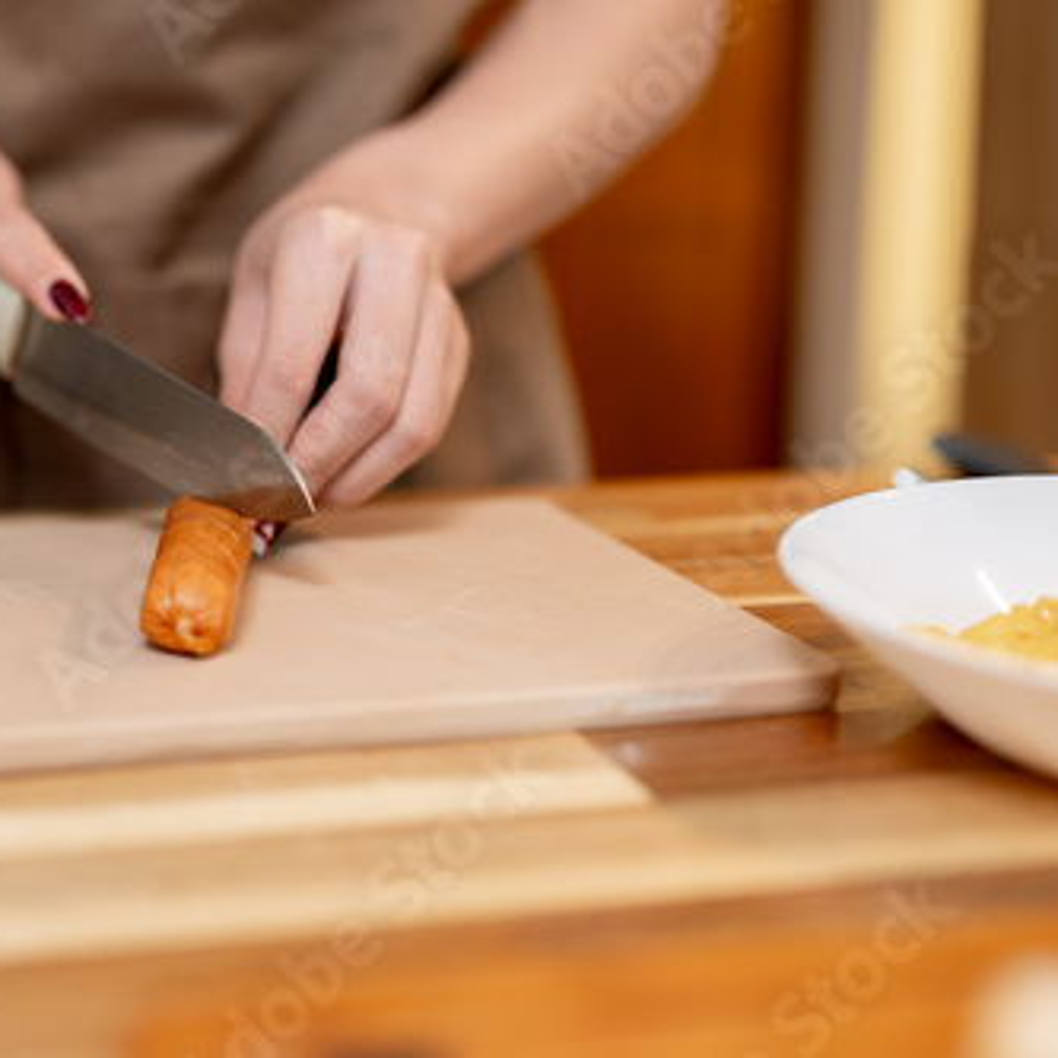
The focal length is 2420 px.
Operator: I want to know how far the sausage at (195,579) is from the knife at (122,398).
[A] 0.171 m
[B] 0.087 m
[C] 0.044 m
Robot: A
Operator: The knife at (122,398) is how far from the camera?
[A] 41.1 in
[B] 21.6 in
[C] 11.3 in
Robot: A
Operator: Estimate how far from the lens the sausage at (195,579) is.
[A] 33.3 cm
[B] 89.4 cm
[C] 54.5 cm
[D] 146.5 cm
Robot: B
